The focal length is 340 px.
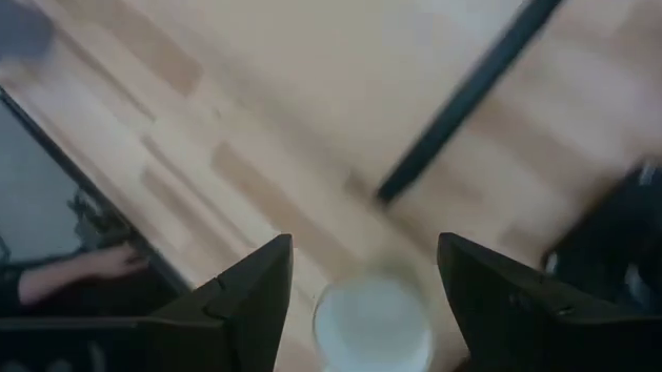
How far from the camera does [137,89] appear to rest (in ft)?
1.516

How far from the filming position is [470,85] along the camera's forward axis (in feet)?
0.574

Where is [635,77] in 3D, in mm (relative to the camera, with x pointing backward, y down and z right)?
(-298, -96, 269)

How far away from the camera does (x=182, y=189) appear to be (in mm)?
450

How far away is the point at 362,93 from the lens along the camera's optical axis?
372 millimetres

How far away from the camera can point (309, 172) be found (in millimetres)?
396

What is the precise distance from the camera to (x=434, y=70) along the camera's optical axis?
34.9 centimetres

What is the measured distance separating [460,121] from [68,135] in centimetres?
56.1

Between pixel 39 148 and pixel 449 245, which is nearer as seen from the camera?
pixel 449 245

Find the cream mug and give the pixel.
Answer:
(373, 322)

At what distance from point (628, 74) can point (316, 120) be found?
297 millimetres

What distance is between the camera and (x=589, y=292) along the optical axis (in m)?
0.293

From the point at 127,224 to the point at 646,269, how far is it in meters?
0.556

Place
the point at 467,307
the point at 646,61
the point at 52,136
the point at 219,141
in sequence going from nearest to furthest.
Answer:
the point at 467,307, the point at 646,61, the point at 219,141, the point at 52,136

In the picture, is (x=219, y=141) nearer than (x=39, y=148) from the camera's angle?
Yes

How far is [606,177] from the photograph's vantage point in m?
0.308

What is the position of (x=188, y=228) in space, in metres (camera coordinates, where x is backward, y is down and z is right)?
(-0.451, 0.056, -0.188)

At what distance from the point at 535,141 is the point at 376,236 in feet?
0.605
